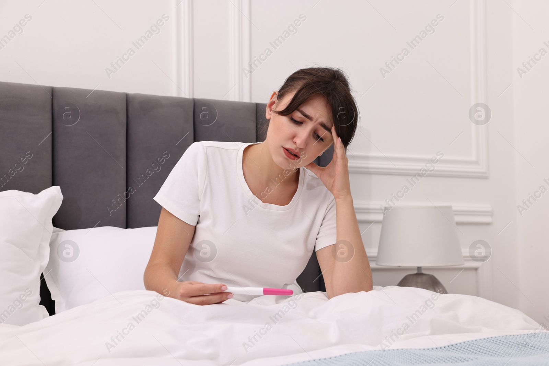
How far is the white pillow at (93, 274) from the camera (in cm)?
138.1
